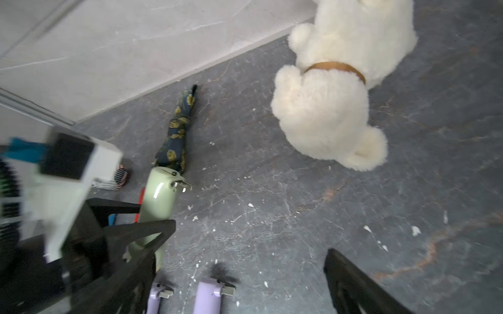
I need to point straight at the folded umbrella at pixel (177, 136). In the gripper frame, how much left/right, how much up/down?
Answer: 5.5 inches left; 1.6 inches down
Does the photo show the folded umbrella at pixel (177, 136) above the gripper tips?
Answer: yes
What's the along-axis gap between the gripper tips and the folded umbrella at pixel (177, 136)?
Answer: 11.3 inches
